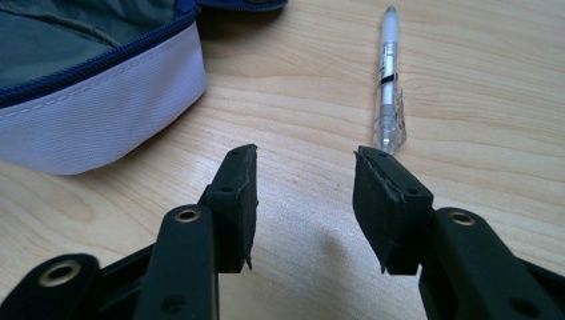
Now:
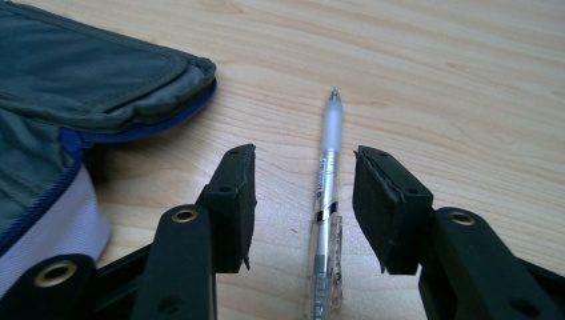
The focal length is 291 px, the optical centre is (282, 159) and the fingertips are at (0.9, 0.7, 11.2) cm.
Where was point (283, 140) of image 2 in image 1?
[346, 41]
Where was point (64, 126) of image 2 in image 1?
out of view
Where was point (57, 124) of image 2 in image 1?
out of view
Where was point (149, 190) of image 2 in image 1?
[235, 65]
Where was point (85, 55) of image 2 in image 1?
out of view
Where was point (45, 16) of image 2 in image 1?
out of view
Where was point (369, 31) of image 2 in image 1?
out of view
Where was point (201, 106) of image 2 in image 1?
[280, 5]
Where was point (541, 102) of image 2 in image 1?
out of view
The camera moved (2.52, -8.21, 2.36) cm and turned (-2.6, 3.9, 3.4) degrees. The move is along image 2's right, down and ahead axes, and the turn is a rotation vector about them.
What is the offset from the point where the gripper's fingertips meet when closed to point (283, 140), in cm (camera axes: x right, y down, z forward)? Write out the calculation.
Same point in image 1: (346, 41)
Lens distortion: small
With the camera's turn undone = (346, 41) rotated by (2.6, -3.9, -3.4) degrees = (319, 24)
Parallax in y = 24 - 140 = -116 px
Pixels from centre = 24 - 159 = -135 px
Depth = (focal length * move down - pixels from centre * move ahead) / parallax = (291 * (-8.21) - (-135) * 2.36) / (-116) = (-2389.11 - (-318.6)) / (-116) = -2070.51 / (-116) = 17.8 cm
Right of the camera = (x - centre x) * depth / focal length = (283 - 282) * 17.8 / 291 = 0.1 cm
Down from the camera = (y - centre y) * depth / focal length = (140 - 159) * 17.8 / 291 = -1.2 cm
From the fingertips = (right, down, depth) - fingertips = (0.1, -1.2, 17.8) - (0.9, 0.7, 11.2) = (-0.8, -1.9, 6.6) cm
Between the fingers? no
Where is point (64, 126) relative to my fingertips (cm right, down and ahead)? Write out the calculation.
Same point in image 1: out of view, so can't triangulate
Depth by eye ≈ 12.8 cm
Right of the camera = (x - centre x) * depth / focal length = (64 - 282) * 12.8 / 291 = -9.6 cm
Down from the camera = (y - centre y) * depth / focal length = (126 - 159) * 12.8 / 291 = -1.5 cm
From the fingertips = (right, down, depth) - fingertips = (-9.6, -1.5, 12.8) - (0.9, 0.7, 11.2) = (-10.5, -2.2, 1.6) cm
Between the fingers? no
